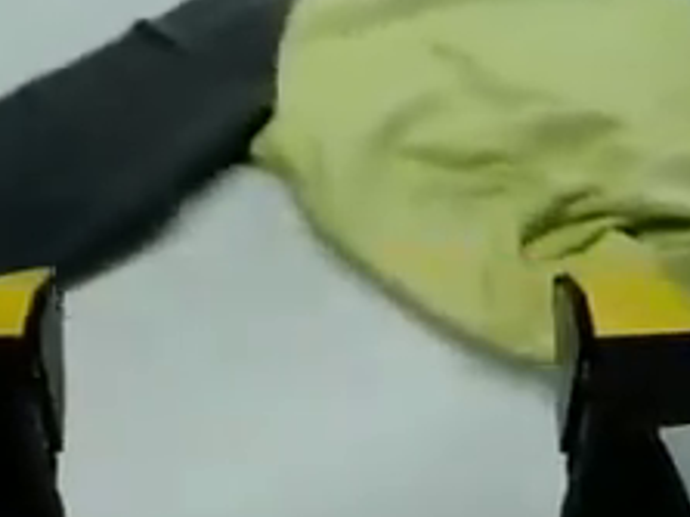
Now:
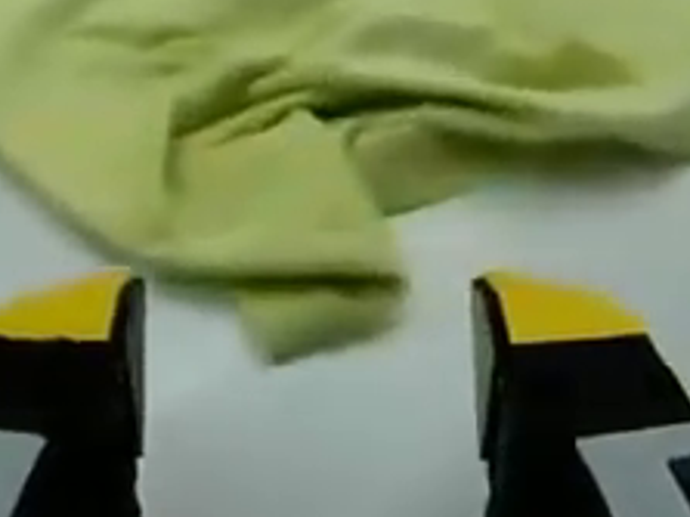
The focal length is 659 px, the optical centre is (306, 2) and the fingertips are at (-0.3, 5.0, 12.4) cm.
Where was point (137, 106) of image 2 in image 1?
[480, 227]
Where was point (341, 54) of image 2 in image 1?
[645, 184]
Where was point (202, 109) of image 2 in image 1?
[529, 230]
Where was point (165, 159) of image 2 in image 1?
[521, 276]
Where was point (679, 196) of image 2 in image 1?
out of view
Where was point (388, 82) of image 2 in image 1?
[678, 210]
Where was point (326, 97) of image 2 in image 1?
[631, 220]
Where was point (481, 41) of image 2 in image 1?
out of view
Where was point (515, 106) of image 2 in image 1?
out of view
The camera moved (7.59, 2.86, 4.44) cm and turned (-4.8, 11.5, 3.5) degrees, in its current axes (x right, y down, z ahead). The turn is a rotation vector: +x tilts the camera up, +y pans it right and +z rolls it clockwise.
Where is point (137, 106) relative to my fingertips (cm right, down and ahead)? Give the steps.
Same point in image 1: (480, 227)
Lens distortion: too large to triangulate
Depth by eye ≈ 20.6 cm
Right of the camera ≈ -5.5 cm
Down from the camera ≈ 3.4 cm
Offset = (right, down, depth) − fingertips = (-5.5, 3.4, 20.6) − (-0.3, 5.0, 12.4) = (-5.2, -1.6, 8.2) cm
Would closing now pinch that exact spot? no
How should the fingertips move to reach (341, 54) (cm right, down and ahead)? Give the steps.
Same point in image 1: (645, 184)
Lens distortion: too large to triangulate
Depth by eye ≈ 21.3 cm
Right of the camera = (x − centre x) × depth / focal length = (341 − 306) × 21.3 / 659 = 1.1 cm
Down from the camera = (y − centre y) × depth / focal length = (54 − 2) × 21.3 / 659 = 1.7 cm
Offset = (right, down, depth) − fingertips = (1.1, 1.7, 21.3) − (-0.3, 5.0, 12.4) = (1.4, -3.3, 8.9) cm
Would closing now pinch that exact spot? no
